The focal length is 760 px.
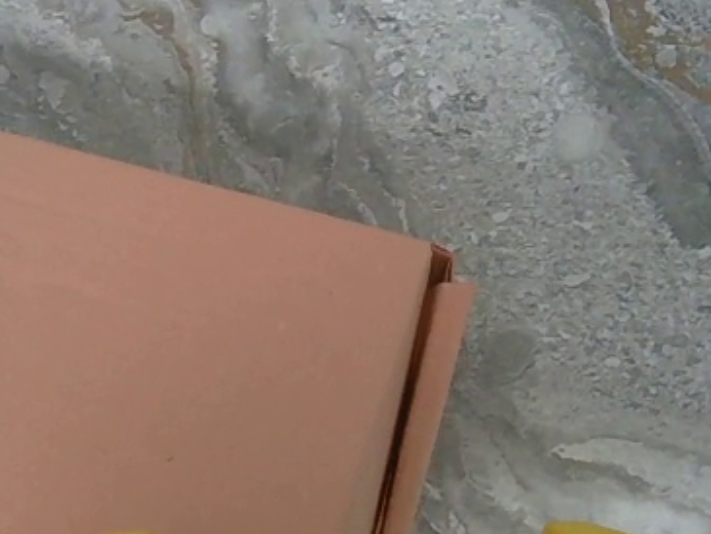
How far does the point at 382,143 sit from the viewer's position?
190mm

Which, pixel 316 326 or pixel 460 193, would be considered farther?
pixel 460 193

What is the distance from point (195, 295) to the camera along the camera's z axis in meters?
0.13

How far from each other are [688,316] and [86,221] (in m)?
0.13

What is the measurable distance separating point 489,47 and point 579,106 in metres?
0.03

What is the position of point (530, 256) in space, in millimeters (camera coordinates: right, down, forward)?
(41, -2, 181)

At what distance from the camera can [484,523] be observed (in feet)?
0.57

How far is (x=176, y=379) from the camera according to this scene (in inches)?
4.57

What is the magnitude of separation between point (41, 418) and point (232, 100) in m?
0.11

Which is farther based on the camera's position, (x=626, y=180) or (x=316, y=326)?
(x=626, y=180)

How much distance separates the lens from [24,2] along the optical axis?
210 mm

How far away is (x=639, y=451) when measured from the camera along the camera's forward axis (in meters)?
0.17

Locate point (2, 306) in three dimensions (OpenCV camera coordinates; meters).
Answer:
(-0.057, 0.006, 0.122)

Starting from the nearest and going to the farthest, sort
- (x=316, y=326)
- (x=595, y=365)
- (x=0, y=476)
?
(x=0, y=476) < (x=316, y=326) < (x=595, y=365)

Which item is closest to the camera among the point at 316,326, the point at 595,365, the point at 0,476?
the point at 0,476

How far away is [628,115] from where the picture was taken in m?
0.18

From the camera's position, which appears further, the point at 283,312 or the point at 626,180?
the point at 626,180

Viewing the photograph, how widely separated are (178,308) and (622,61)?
0.13m

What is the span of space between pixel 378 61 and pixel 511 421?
0.09 metres

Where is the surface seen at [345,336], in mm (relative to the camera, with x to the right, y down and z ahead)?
(-2, 11, 126)

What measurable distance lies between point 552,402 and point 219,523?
0.10 metres

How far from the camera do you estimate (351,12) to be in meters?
0.20

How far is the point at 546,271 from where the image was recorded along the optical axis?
18.0cm
